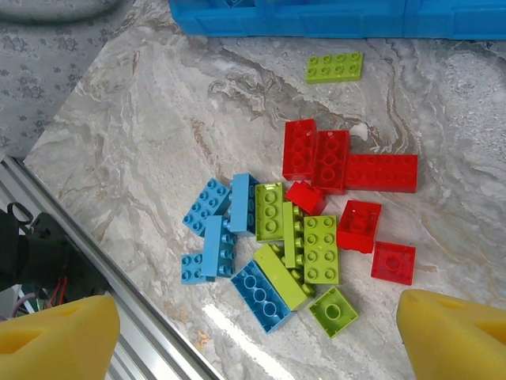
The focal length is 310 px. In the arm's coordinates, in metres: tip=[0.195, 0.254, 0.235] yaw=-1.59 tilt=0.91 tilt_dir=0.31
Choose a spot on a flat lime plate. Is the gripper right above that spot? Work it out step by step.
Flat lime plate: at (335, 67)
Going straight down, the gripper lands at: (350, 314)
Gap right in the picture ≈ 0.021 m, after correcting for the viewing angle (in raw pixels, the point is left of the landing spot)
Gap up in the picture ≈ 0.262 m
Picture right, in the arm's axes = (cos(yaw), sin(yaw)) = (cos(-1.59), sin(-1.59)) = (-0.019, -1.000)
Picture up, in the arm's axes = (-sin(yaw), cos(yaw)) = (1.000, -0.019)
Move = gap right * picture right + gap up * picture up = 0.021 * (-0.019, -1.000) + 0.262 * (1.000, -0.019) = (0.262, -0.026) m
Target = tip + move = (0.195, 0.254) + (0.262, -0.026) = (0.457, 0.228) m
Distance to move = sqrt(0.262^2 + (-0.026)^2) = 0.263 m
Lined up (within 0.02 m)? 0.263 >= 0.02, so no
